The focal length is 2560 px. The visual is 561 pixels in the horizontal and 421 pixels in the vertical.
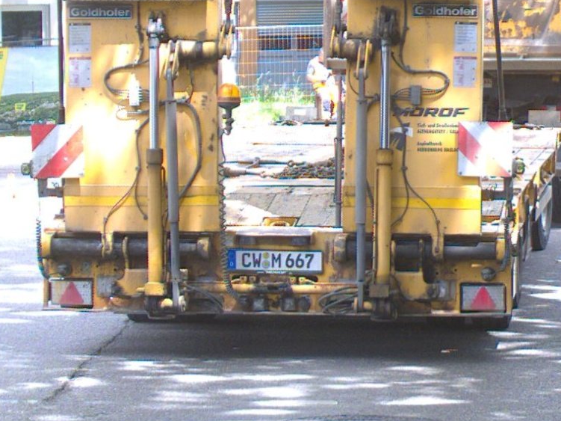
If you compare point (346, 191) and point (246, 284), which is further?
point (346, 191)

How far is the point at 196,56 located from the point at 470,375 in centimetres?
219

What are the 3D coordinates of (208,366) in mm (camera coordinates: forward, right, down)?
(13623, -382, 819)

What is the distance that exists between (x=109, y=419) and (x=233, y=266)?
2047mm

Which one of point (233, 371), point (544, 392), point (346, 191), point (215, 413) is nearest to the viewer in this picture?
point (215, 413)

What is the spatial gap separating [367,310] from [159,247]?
1.14 meters

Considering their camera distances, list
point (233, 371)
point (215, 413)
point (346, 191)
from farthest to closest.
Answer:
point (346, 191) > point (233, 371) > point (215, 413)

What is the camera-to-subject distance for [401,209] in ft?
42.8

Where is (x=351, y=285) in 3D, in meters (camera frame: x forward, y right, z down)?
(13.34, 0.37, 0.39)

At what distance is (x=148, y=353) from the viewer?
14.2m

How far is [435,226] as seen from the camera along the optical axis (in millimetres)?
13117

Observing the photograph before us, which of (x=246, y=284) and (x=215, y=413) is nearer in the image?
(x=215, y=413)

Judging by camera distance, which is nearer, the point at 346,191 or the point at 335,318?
the point at 335,318

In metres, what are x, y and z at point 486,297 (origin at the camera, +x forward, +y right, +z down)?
(13.28, 1.07, 0.45)

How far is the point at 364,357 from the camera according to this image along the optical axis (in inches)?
555

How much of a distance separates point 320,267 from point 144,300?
933mm

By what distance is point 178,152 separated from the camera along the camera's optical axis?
1322cm

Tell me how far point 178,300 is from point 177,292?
0.05 m

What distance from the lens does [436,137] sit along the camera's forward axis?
13.1 m

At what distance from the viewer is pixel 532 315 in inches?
600

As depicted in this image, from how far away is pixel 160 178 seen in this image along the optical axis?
13232 millimetres

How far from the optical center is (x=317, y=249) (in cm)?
1331

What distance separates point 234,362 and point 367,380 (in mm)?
1023
